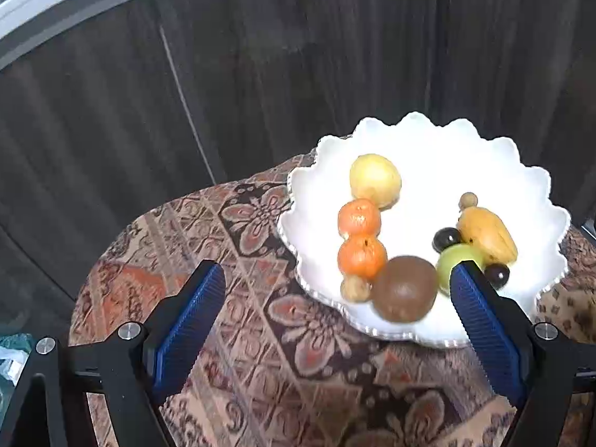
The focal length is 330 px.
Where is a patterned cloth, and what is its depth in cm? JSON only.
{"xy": [287, 374], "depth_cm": 25.1}
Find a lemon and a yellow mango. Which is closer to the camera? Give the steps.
Lemon: pixel (374, 181), depth ≈ 34.9 cm
Yellow mango: pixel (486, 234), depth ≈ 29.7 cm
Comparison: 29.7 < 34.9
Closer: yellow mango
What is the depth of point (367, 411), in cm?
22.3
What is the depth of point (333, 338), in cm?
27.6
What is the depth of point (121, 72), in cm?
34.4
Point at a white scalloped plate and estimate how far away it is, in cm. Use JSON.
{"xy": [528, 187], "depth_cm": 32.3}
